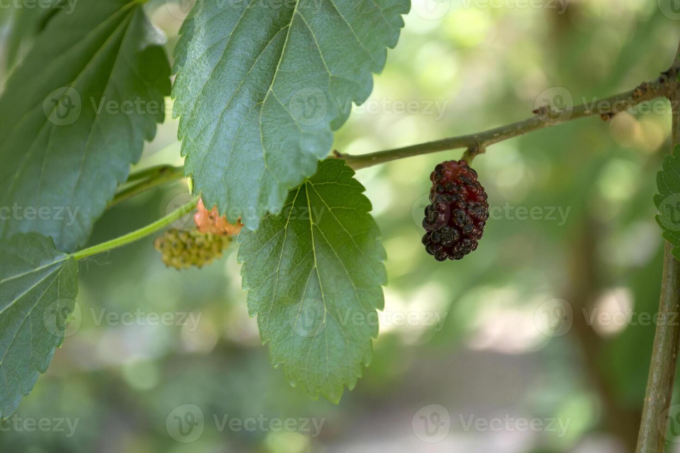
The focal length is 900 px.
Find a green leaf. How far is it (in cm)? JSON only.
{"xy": [318, 281], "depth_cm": 20.5}
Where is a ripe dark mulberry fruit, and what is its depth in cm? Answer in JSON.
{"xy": [454, 211], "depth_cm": 20.4}
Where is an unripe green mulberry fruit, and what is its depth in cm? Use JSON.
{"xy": [190, 248], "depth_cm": 24.7}
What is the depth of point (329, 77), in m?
0.179
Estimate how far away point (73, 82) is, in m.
0.254
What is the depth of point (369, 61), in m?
0.179
